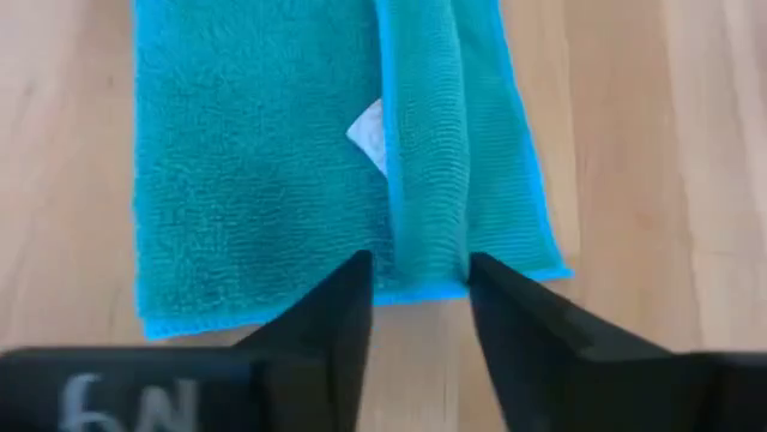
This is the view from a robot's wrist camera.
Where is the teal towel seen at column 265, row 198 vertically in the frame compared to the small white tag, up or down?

down

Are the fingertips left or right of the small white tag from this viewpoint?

right

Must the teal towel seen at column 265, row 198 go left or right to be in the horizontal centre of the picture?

right

